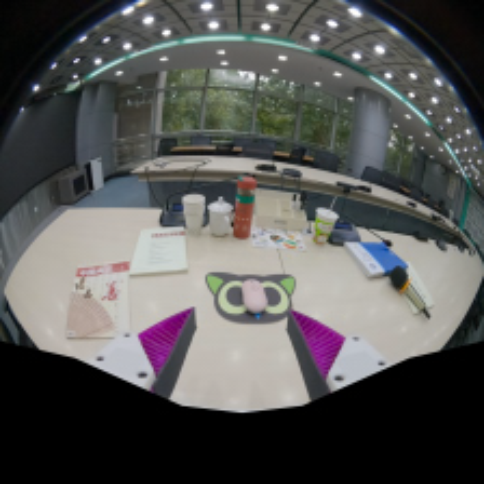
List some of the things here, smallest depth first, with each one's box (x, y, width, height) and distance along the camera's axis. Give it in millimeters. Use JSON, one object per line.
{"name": "magazine with fan picture", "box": [67, 261, 63, 78], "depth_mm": 370}
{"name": "pink computer mouse", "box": [242, 279, 26, 34], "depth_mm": 431}
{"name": "red bottle", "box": [233, 177, 24, 63], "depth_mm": 601}
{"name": "white paper cup", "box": [182, 194, 23, 42], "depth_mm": 615}
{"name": "blue book", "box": [346, 242, 62, 35], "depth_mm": 625}
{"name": "white ceramic teapot", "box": [207, 197, 26, 39], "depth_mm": 635}
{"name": "green and white cup", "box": [313, 207, 26, 37], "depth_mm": 643}
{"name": "sticker sheet", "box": [253, 227, 54, 24], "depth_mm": 721}
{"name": "beige box", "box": [255, 188, 52, 43], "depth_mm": 801}

